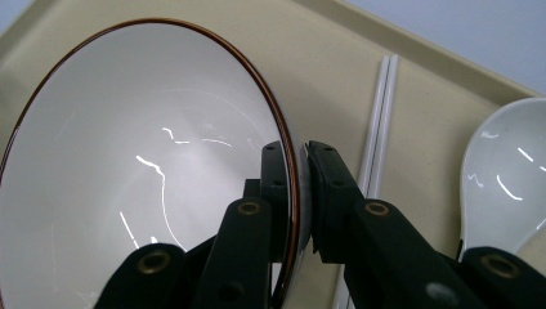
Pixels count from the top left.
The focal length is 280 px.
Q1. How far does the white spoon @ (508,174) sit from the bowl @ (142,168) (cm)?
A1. Estimated: 24.0 cm.

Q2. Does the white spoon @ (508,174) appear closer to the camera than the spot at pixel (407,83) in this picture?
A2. yep

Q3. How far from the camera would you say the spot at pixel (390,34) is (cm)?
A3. The spot at pixel (390,34) sits about 20.6 cm away.

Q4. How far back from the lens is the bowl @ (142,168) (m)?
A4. Around 0.190 m.

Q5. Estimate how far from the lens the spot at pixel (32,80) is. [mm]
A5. I'd say 260 mm.

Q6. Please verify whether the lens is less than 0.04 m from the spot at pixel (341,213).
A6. nope

